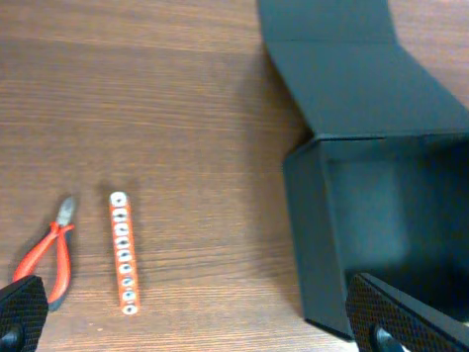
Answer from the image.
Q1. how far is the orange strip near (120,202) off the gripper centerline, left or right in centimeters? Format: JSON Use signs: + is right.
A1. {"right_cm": -7.9}

